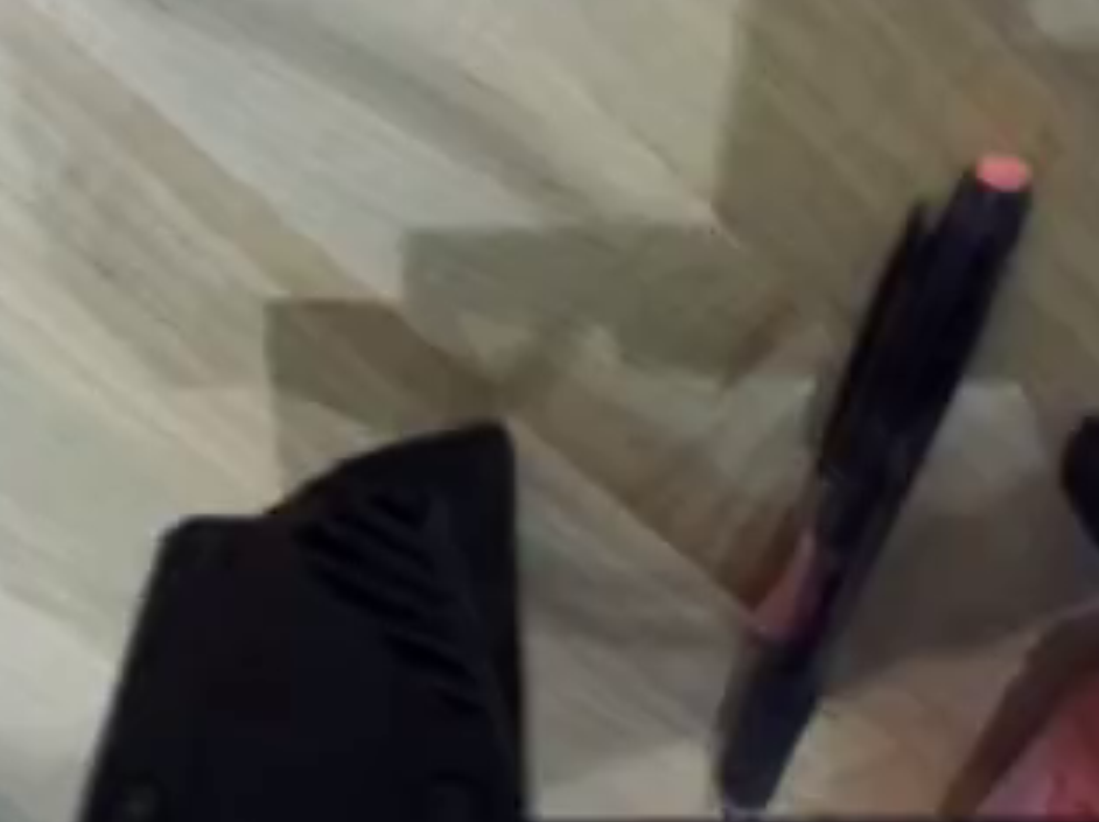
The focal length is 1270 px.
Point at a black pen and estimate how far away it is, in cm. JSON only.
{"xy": [873, 445], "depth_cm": 20.1}
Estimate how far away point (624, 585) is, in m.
0.225
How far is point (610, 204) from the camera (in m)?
0.188
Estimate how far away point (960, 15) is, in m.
0.173
